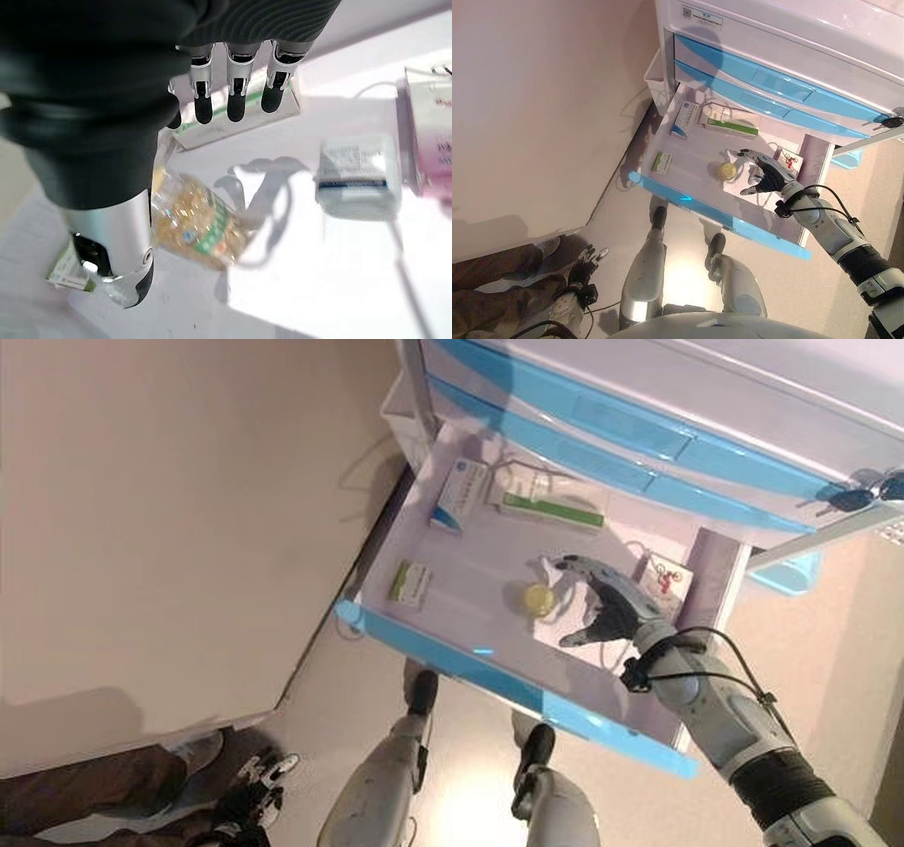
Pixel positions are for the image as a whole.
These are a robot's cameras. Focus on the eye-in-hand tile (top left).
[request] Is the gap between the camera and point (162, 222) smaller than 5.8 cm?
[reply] Nope.
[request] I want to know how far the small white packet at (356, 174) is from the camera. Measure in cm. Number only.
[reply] 12.5
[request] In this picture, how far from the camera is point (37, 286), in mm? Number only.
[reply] 247
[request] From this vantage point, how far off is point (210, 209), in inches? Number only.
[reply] 6.1
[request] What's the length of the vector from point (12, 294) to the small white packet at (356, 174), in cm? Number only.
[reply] 34.8
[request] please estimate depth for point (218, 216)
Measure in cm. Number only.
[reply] 15.8
